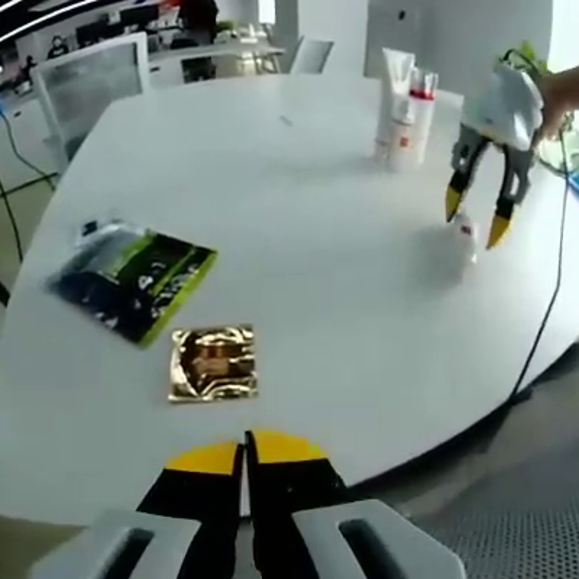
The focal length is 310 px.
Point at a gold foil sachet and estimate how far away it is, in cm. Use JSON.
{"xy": [212, 362], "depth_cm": 22.4}
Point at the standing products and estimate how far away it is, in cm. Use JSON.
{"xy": [404, 86], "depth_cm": 32.2}
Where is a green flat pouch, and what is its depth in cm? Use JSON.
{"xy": [133, 275], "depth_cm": 28.2}
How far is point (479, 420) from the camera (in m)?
0.171
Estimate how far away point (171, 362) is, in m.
0.225
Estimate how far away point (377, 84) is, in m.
0.877
